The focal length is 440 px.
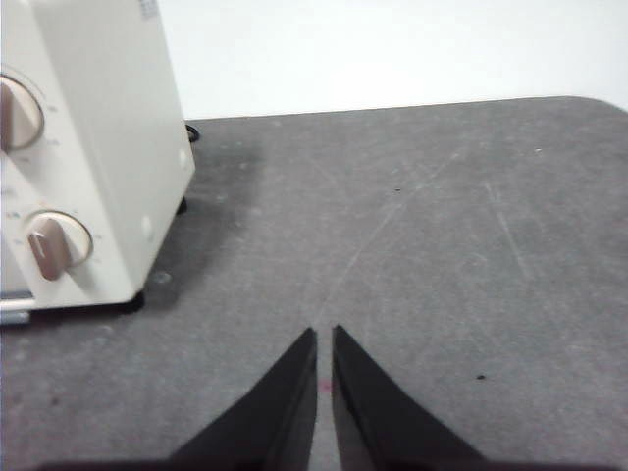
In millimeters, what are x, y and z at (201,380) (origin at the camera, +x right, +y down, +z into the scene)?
(-72, 88, 266)

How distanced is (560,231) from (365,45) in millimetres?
408

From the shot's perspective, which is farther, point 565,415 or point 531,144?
point 531,144

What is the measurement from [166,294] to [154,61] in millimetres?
182

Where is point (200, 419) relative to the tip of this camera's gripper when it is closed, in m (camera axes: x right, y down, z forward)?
(-0.067, 0.072, 0.121)

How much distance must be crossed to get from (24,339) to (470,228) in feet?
1.173

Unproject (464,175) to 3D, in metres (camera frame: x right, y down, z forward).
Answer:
(0.158, -0.065, 0.490)

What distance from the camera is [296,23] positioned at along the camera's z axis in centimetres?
63.3

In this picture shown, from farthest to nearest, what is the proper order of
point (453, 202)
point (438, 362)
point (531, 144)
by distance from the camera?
1. point (531, 144)
2. point (453, 202)
3. point (438, 362)

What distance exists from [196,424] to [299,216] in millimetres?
227

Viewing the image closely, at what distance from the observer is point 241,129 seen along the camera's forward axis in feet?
2.128

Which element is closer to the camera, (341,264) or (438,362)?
(438,362)

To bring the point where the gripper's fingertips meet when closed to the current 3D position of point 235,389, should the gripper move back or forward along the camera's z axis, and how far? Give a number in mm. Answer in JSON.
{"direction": "forward", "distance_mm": 137}

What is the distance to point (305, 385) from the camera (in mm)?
90

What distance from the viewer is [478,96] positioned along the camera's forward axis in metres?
0.700

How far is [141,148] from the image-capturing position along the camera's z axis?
1.015ft

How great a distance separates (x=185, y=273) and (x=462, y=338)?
215 millimetres

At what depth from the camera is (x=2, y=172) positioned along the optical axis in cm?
23.5

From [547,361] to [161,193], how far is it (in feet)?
0.959

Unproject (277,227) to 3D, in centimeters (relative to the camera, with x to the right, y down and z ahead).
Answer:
(-4.2, -0.7, 41.4)

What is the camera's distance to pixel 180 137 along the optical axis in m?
0.405

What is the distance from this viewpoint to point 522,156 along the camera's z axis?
0.526 meters

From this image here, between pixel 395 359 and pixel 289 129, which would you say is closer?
pixel 395 359

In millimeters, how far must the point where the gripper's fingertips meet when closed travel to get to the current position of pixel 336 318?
186

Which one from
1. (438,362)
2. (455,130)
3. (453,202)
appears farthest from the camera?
(455,130)

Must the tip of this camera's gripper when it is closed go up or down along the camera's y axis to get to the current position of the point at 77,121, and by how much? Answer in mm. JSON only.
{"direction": "up", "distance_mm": 87}

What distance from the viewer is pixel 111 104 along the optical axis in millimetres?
266
